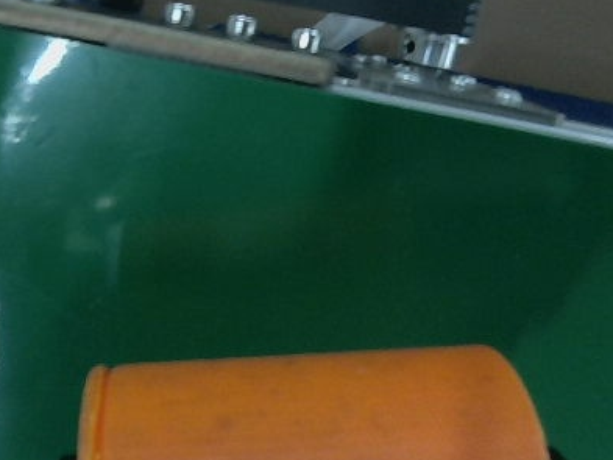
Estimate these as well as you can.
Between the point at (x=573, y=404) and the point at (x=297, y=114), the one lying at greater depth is the point at (x=573, y=404).
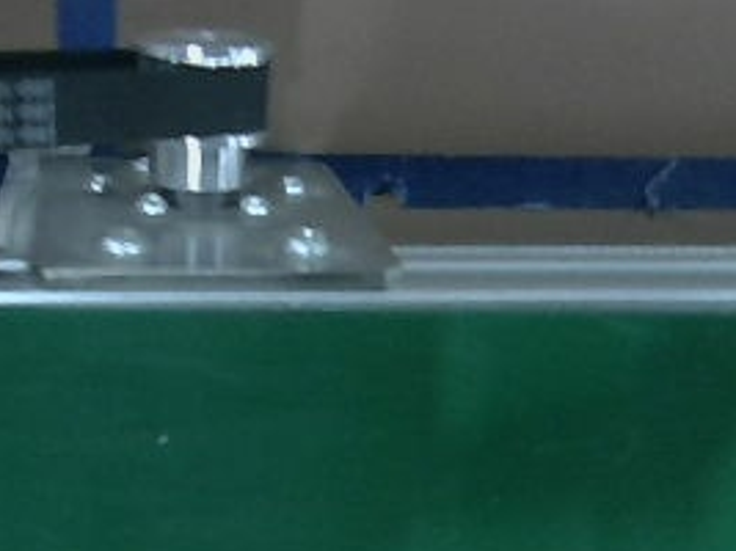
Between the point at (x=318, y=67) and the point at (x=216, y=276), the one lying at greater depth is the point at (x=318, y=67).
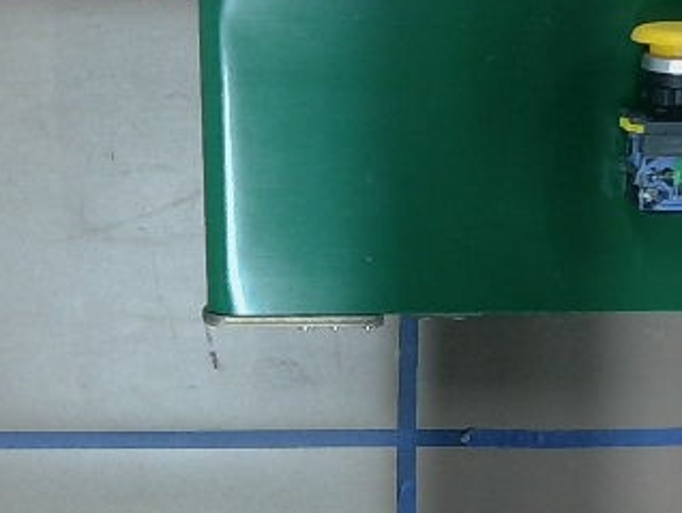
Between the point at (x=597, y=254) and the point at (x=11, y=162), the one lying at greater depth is the point at (x=11, y=162).
